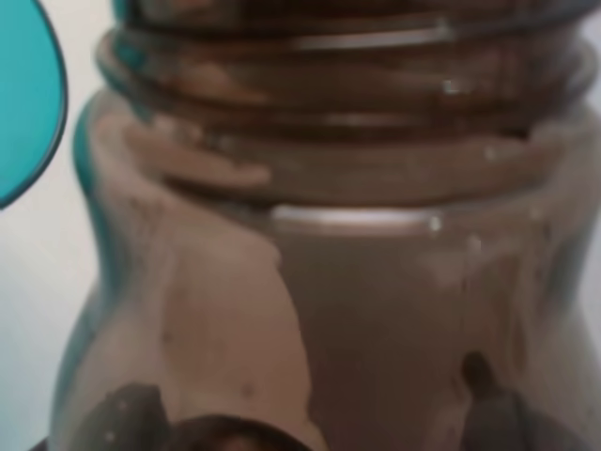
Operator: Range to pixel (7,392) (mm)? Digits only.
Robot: 205
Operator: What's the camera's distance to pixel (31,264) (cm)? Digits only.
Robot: 21.9
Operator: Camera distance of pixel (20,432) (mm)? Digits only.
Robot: 206
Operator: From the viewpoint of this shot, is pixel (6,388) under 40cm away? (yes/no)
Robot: yes
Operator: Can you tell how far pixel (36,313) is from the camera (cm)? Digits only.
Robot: 21.7
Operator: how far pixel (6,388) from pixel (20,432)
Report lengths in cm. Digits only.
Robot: 1.7
